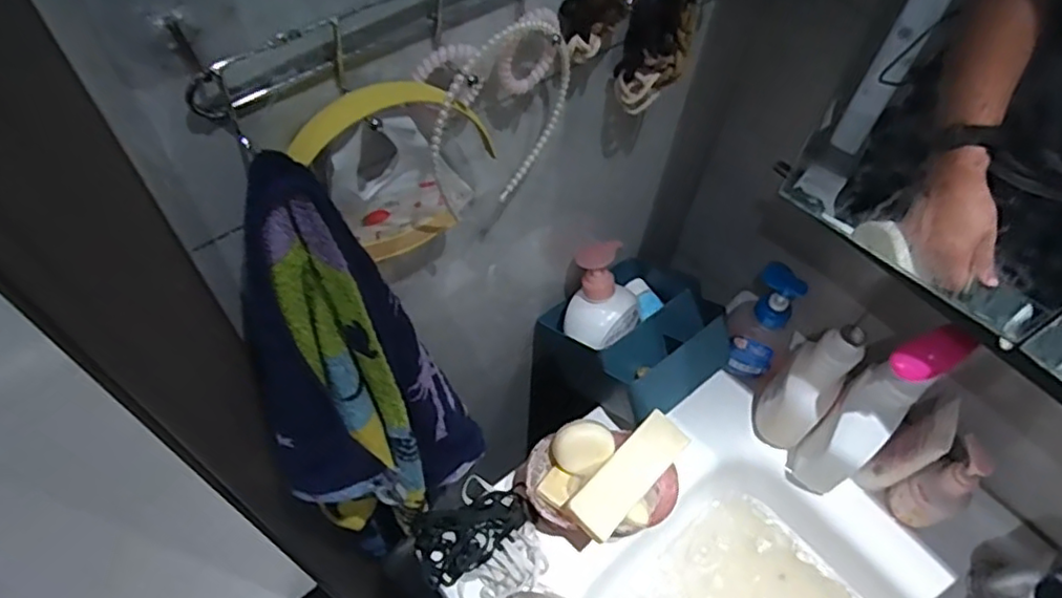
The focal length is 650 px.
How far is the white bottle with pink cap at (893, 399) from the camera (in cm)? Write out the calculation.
Endpoints: (950, 326), (798, 485)
True span: about 21.3 cm
Span in pixels = sqrt((950 - 798)^2 + (485 - 326)^2) = 220 px
Depth = focal length * true span / span in pixels = 650 * 21.3 / 220 = 62.9 cm
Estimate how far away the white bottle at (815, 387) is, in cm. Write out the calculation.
Endpoints: (856, 326), (764, 443)
True span: about 15.7 cm
Span in pixels = sqrt((856 - 764)^2 + (443 - 326)^2) = 149 px
Depth = focal length * true span / span in pixels = 650 * 15.7 / 149 = 68.5 cm
